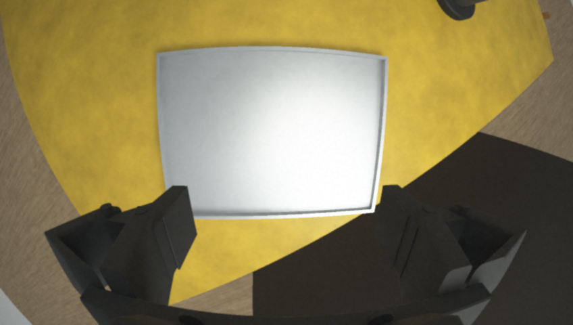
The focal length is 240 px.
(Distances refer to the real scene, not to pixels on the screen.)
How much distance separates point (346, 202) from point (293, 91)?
175mm

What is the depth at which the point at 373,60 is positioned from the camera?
0.289 meters

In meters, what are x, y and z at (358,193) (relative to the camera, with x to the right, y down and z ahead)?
(0.106, 0.046, 0.341)

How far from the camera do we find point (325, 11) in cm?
26.7

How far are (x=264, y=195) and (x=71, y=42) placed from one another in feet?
1.270

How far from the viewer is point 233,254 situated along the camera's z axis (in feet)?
1.154

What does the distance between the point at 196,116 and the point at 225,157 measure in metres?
0.065

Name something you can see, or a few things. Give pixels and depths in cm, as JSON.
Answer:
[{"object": "tray", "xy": [272, 130], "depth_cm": 30.2}]

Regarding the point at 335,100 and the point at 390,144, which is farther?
the point at 390,144

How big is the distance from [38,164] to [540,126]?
4124 mm

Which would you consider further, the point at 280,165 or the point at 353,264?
the point at 353,264

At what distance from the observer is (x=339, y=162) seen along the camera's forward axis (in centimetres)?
32.4

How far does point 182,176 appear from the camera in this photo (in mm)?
305

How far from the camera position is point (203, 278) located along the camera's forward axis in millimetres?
361

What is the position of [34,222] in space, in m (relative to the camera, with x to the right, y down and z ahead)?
(-1.968, 0.468, 1.086)

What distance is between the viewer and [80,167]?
28.4 centimetres

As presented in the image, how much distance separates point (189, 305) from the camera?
138.8 centimetres

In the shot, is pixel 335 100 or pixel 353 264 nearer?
pixel 335 100
